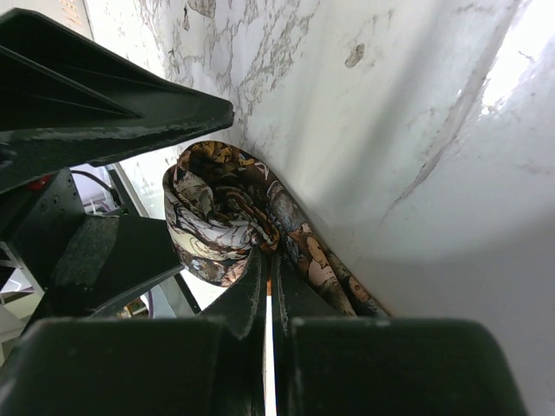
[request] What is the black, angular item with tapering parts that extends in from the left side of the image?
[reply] A robotic gripper
[request] As seen in the photo, which lies farther from the camera: the point located at (215, 217) or point (536, 241)?
[reply] point located at (215, 217)
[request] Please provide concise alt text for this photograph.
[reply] A black robotic gripper is positioned over a piece of dark patterned fabric on a pale marbled surface.
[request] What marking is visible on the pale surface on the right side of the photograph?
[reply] The surface bears grey, marble-like veining.
